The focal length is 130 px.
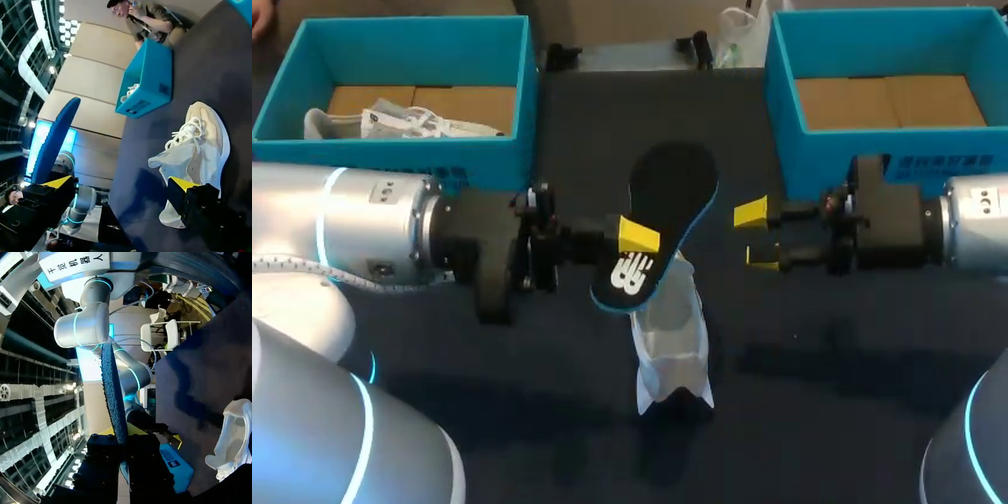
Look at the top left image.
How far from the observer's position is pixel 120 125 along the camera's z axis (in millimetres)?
2238

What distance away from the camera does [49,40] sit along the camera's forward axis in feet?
13.714

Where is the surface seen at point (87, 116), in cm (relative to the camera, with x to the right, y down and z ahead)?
(-63.2, -16.7, 208.8)

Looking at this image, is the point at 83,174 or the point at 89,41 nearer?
the point at 83,174

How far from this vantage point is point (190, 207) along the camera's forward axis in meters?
0.063

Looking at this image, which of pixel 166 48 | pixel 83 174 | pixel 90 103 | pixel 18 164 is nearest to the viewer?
pixel 166 48

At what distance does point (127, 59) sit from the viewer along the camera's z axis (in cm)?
249.7

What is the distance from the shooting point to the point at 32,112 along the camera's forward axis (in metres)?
4.903

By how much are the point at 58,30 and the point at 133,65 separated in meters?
5.588

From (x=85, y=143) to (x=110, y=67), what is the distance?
5.133 feet

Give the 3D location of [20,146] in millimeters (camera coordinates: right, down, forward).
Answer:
(-4880, 900, 4561)

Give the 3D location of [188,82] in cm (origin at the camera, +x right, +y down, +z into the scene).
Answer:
(21.9, -15.3, 40.2)

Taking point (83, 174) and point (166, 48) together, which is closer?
point (166, 48)

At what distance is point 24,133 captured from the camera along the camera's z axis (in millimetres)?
4669

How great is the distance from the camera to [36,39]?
3.308 m

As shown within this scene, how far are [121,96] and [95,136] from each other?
4.339 feet

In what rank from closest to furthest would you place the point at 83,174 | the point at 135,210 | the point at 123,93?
1. the point at 135,210
2. the point at 123,93
3. the point at 83,174

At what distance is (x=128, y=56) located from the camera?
2479mm

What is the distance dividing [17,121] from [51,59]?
3.280 meters

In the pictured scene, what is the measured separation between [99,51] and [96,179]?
8.088ft

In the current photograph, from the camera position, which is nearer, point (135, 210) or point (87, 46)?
point (135, 210)

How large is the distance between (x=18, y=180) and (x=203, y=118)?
7024 mm

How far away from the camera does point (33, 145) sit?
1.545 metres
